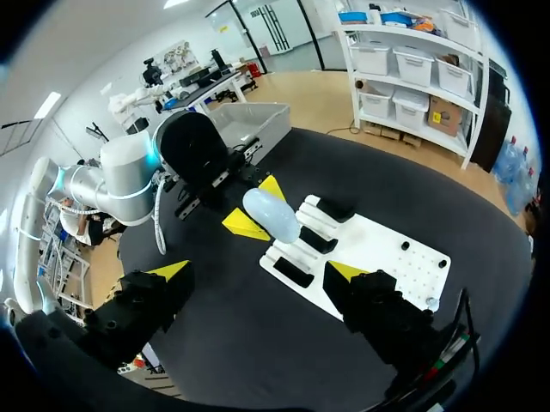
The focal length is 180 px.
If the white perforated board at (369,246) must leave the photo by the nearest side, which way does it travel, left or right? Right
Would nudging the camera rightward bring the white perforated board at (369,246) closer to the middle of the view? Yes
